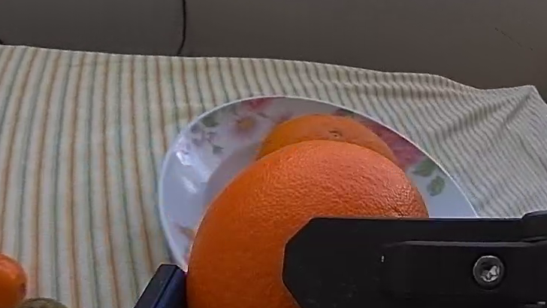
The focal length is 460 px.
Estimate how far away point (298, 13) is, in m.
0.565
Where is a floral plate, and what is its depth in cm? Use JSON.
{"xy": [222, 141], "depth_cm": 25.1}
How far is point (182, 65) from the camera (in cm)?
33.2
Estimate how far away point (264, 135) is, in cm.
27.0
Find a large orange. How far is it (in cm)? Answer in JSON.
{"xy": [318, 124], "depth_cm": 22.5}
